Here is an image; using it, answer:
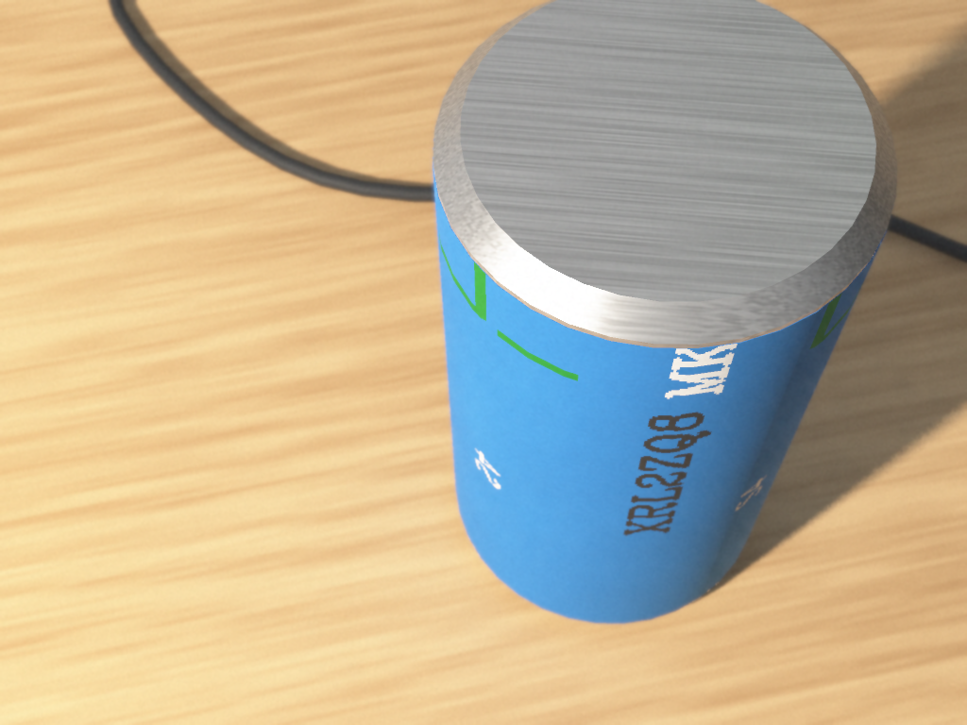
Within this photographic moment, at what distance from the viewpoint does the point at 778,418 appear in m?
0.196

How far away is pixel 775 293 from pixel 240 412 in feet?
0.529

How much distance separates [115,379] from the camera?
0.298m

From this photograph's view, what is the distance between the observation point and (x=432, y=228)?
319 millimetres

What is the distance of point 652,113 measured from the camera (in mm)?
178

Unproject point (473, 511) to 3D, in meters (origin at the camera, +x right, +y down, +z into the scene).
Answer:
(-0.002, 0.030, 0.253)

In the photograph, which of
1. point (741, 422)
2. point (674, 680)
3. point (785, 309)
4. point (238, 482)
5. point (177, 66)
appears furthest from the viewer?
point (177, 66)

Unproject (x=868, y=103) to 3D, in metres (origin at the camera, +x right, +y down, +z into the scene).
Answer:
(0.055, -0.037, 0.179)

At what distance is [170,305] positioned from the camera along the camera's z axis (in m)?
0.308

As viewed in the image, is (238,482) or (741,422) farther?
(238,482)

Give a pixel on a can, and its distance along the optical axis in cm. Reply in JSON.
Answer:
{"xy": [644, 284], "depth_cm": 16.4}

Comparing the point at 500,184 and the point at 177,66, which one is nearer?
the point at 500,184

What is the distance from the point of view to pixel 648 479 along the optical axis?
200mm

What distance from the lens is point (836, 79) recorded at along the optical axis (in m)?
0.181

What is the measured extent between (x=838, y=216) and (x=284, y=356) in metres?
0.163

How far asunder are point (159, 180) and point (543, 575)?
153mm

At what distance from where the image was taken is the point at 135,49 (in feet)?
1.138

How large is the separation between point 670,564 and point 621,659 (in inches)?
1.49
